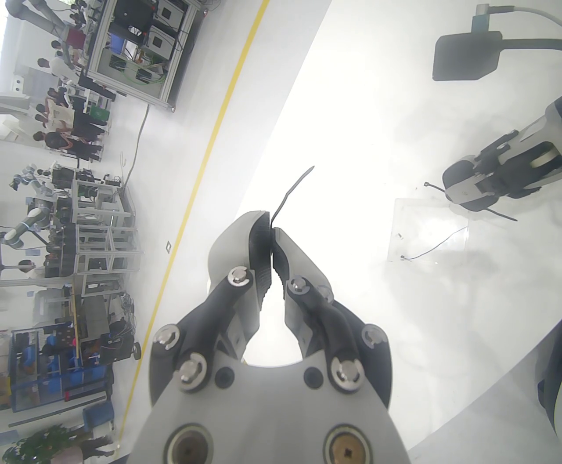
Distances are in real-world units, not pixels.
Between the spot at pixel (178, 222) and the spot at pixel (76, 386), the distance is 4.39 m.
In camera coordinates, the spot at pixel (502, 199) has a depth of 0.25 m.
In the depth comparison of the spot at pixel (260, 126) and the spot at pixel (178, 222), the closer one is the spot at pixel (260, 126).
